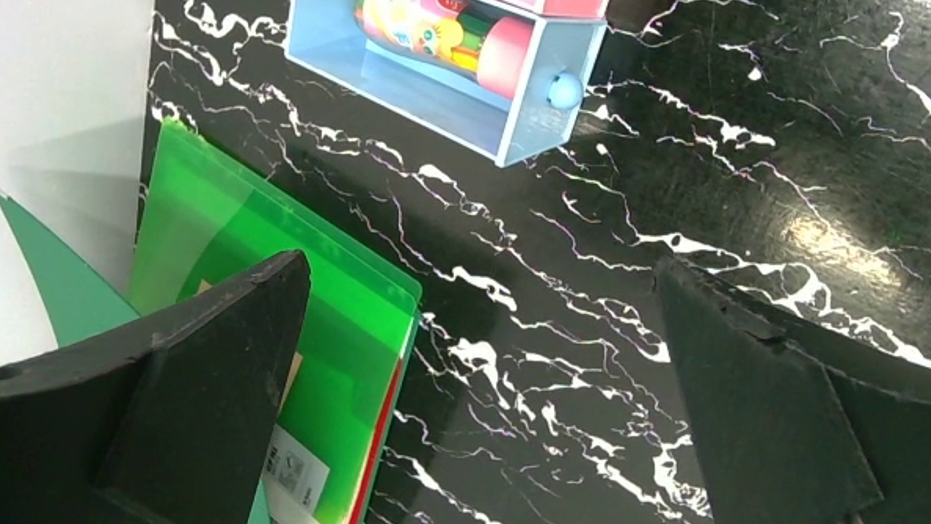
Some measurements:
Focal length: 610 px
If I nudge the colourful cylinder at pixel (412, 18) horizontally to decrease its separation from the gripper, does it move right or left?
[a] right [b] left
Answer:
[a] right
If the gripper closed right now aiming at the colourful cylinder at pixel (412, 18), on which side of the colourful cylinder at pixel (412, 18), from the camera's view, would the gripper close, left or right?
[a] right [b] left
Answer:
[a] right
